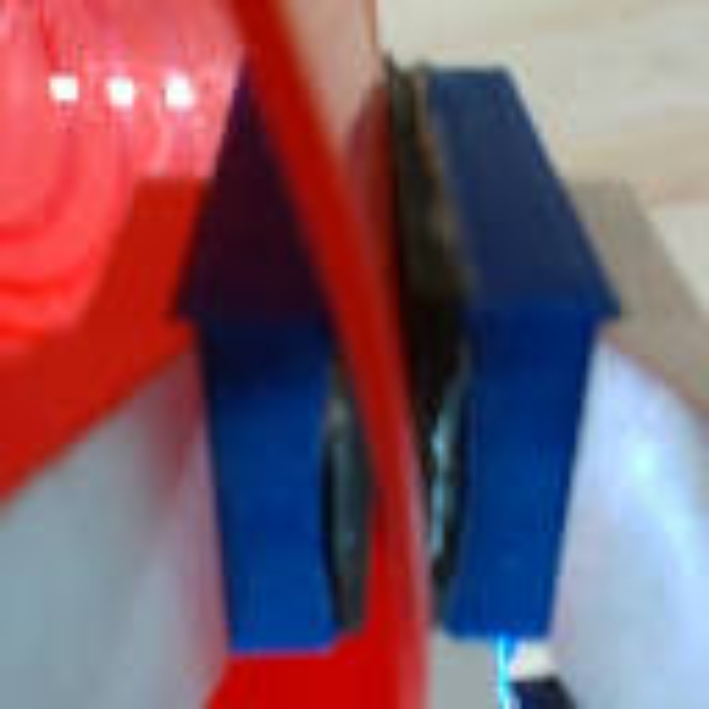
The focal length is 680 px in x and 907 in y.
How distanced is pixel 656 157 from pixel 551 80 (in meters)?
0.057

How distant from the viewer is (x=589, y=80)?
28.0cm

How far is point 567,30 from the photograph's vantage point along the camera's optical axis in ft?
0.889

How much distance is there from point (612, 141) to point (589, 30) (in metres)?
0.040

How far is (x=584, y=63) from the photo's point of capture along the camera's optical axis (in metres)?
0.277

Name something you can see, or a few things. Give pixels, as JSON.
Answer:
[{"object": "dish", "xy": [340, 307]}]

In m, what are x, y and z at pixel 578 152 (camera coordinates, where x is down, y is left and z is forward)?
(-0.065, -0.096, 0.296)

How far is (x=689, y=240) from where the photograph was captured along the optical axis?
1.049 ft

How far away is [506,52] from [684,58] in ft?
0.232

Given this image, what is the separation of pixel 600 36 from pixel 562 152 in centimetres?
3.9

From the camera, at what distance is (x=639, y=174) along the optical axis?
0.302 metres

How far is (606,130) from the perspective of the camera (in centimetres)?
29.1

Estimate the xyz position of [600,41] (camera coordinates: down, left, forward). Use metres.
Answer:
(-0.092, -0.097, 0.273)

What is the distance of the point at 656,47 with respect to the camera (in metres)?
0.273

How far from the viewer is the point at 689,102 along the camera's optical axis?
0.285 metres
